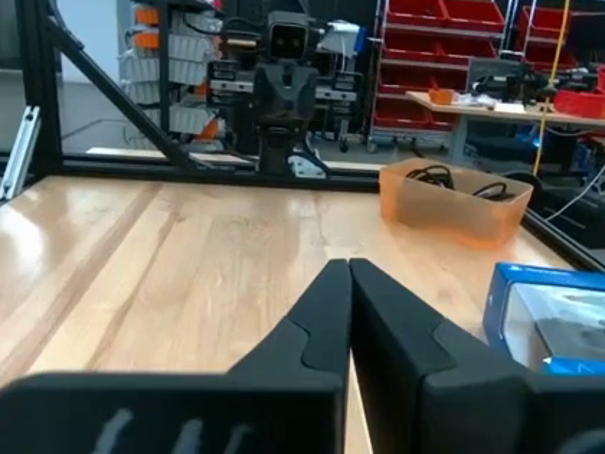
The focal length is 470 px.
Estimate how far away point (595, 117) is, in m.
2.53
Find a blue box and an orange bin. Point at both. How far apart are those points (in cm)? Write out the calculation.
Blue box: at (578, 323), depth ≈ 32.4 cm
Orange bin: at (465, 218), depth ≈ 61.0 cm
Gap across the image ≈ 6.4 cm
Depth gap = 61.0 - 32.4 = 28.6 cm
Straight-line distance = √(gap across the image² + depth gap²) = √(6.4² + 28.6²) = 29.3 cm
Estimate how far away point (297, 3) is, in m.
0.59
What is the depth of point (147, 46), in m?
2.51
